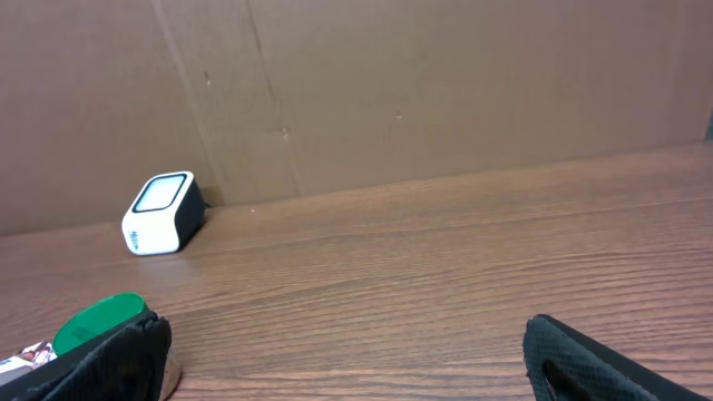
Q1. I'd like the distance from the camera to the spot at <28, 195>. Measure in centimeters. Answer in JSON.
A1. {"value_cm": 72.1}

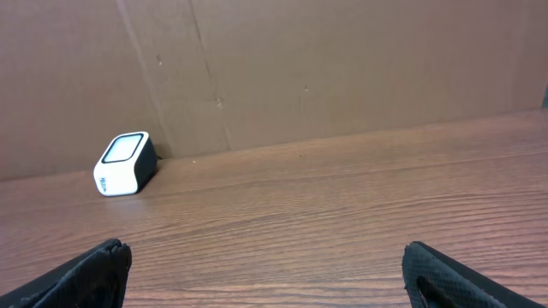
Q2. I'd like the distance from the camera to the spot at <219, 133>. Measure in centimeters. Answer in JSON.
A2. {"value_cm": 64.8}

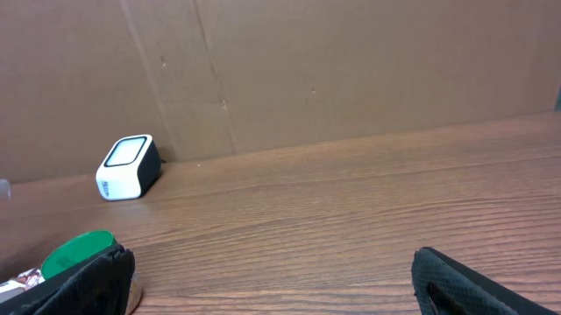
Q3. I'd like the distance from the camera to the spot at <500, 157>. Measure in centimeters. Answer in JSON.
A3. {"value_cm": 45.2}

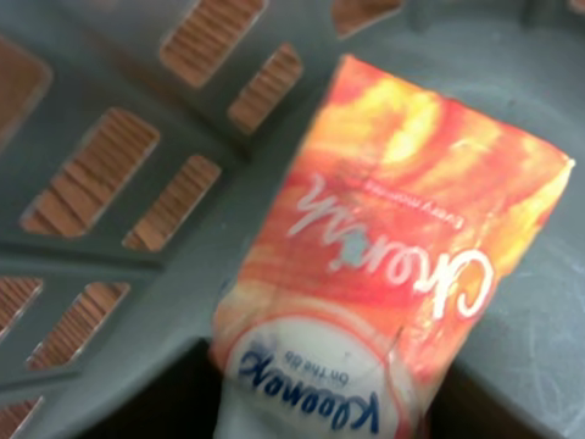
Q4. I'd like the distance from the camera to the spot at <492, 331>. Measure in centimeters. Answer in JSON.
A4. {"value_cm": 9.5}

